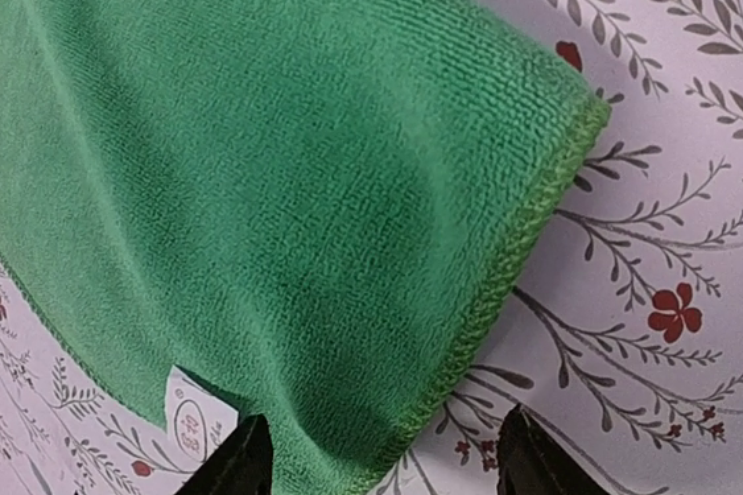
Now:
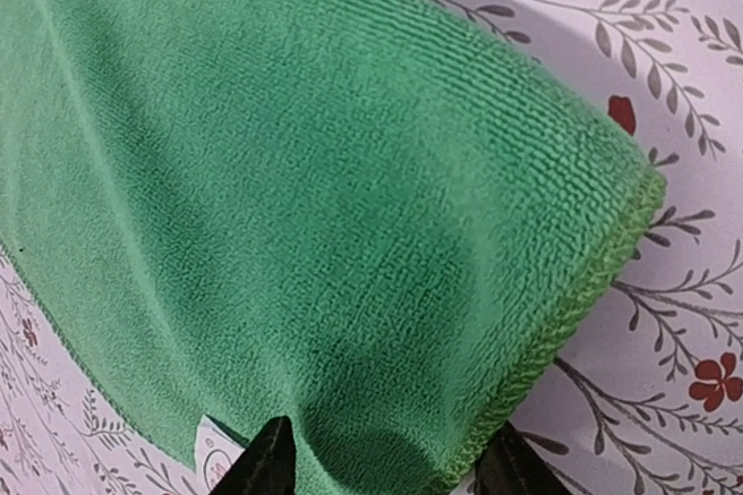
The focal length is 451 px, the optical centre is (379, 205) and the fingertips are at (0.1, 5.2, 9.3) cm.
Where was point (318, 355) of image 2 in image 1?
[287, 288]
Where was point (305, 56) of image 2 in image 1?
[273, 9]
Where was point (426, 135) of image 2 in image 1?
[382, 73]
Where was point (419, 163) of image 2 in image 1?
[377, 100]
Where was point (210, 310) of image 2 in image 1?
[179, 254]
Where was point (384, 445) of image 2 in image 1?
[353, 383]
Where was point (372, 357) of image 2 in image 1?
[338, 290]
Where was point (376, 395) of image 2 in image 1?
[343, 330]
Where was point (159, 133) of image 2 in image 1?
[131, 89]
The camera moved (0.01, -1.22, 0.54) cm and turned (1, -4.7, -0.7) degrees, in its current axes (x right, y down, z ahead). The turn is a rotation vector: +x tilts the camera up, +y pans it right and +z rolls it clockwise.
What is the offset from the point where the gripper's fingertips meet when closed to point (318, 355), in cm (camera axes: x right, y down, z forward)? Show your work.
Match in image 1: (287, 288)
Lens distortion: small
Without the rotation = (287, 288) rotated by (-1, 4.7, 0.7) degrees = (324, 294)
Parallax in y = 294 - 355 = -61 px
Pixels from centre = 294 - 205 = 89 px
Depth = (focal length × move down - pixels from centre × move ahead) / parallax = (451 × (-1.22) - 89 × 0.54) / (-61) = (-550.22 - 48.06) / (-61) = -598.28 / (-61) = 9.8 cm
Right of the camera ≈ -1.4 cm
Down from the camera ≈ 3.4 cm
From the fingertips = (right, down, depth) - fingertips = (-1.4, 3.4, 9.8) - (0.1, 5.2, 9.3) = (-1.5, -1.8, 0.5) cm
Between the fingers? maybe
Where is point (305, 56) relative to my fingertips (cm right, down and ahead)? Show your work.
Match in image 1: (273, 9)
Lens distortion: too large to triangulate
Depth ≈ 9.7 cm
Right of the camera ≈ -1.7 cm
Down from the camera ≈ -3.4 cm
From the fingertips = (right, down, depth) - fingertips = (-1.7, -3.4, 9.7) - (0.1, 5.2, 9.3) = (-1.8, -8.6, 0.4) cm
Between the fingers? no
